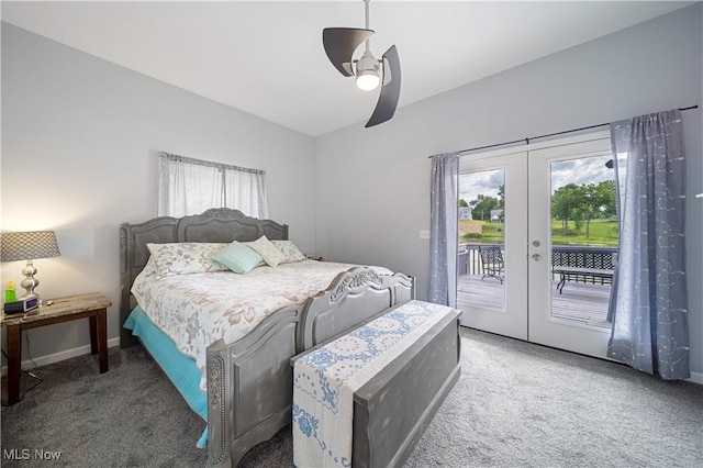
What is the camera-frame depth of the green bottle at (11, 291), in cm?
204.7
